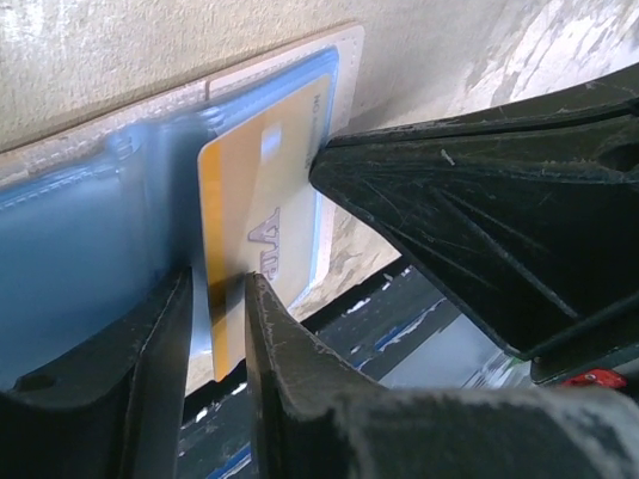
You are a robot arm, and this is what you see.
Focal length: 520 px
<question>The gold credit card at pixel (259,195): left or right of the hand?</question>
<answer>Hmm, right.</answer>
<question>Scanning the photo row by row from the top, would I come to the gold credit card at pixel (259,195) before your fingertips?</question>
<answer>Yes.</answer>
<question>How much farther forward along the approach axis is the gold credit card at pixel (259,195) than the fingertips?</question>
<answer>15 mm in the pointing direction.</answer>
